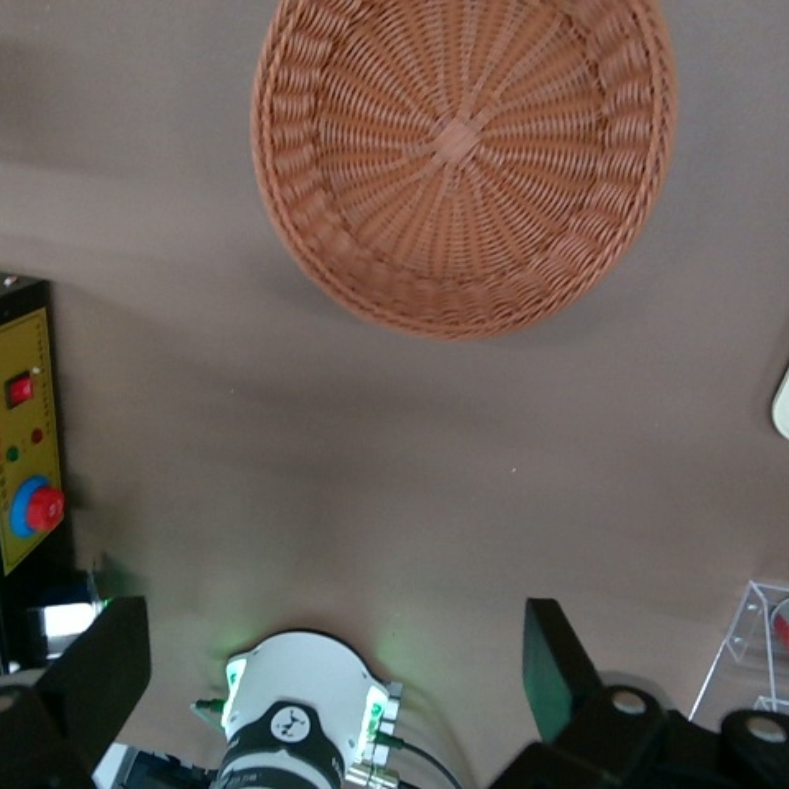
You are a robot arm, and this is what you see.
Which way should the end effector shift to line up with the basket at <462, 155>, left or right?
right
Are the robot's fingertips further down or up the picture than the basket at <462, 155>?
down
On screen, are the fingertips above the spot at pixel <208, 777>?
yes
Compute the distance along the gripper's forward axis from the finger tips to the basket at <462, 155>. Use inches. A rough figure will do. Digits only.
14
